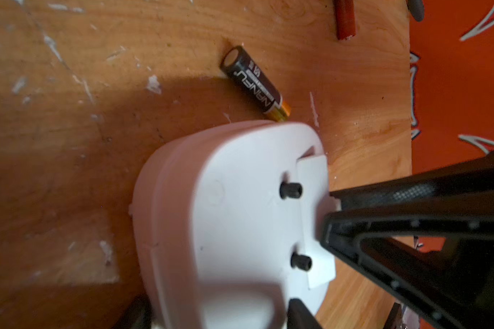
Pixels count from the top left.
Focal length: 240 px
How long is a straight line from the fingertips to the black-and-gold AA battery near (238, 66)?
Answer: 102 mm.
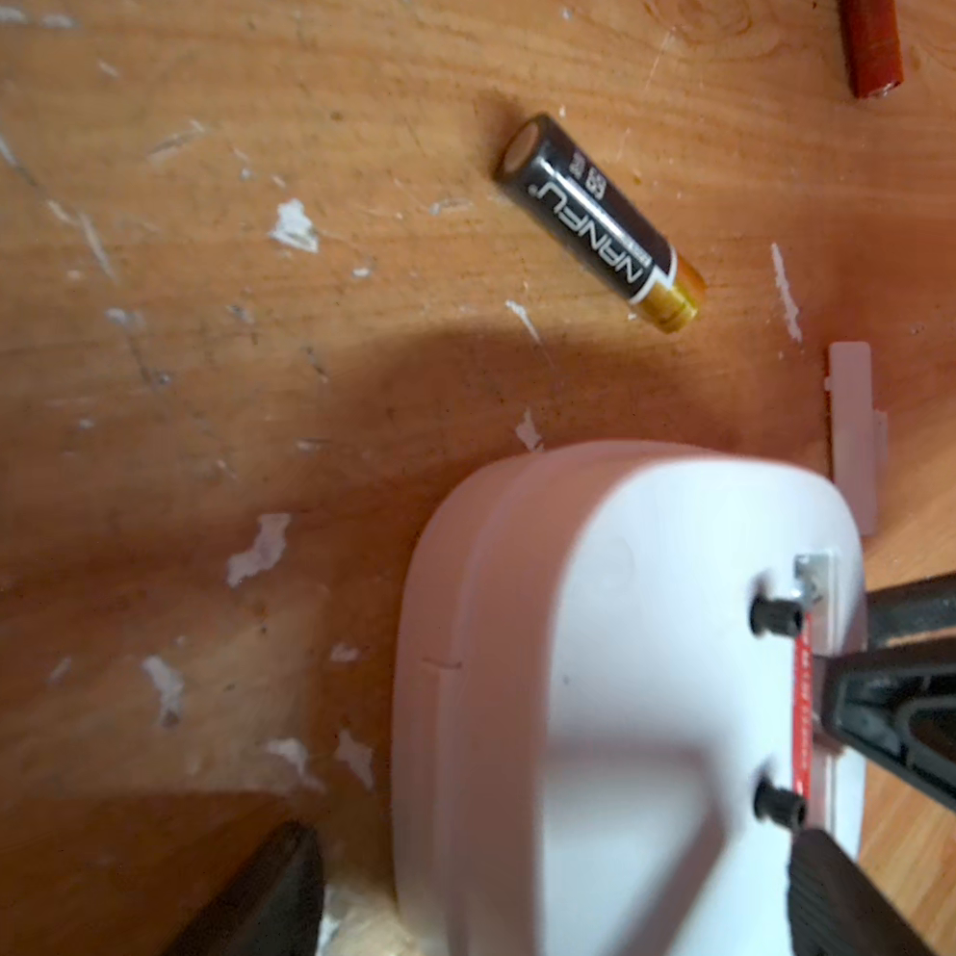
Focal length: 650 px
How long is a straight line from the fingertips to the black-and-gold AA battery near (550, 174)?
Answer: 104 mm.
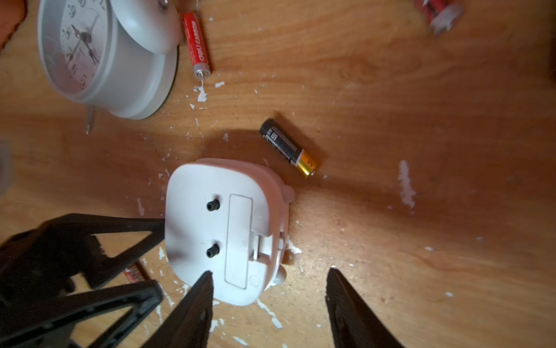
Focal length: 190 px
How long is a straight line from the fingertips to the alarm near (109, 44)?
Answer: 186 mm.
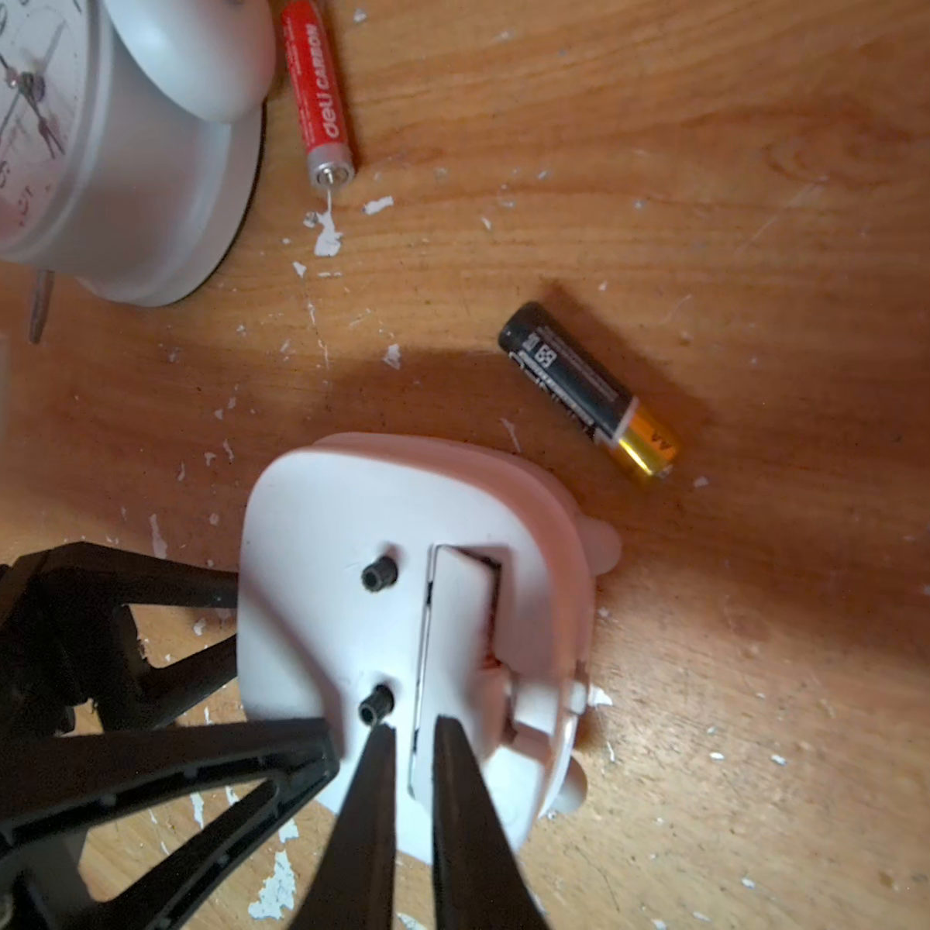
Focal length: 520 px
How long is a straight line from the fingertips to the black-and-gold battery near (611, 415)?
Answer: 77 mm.
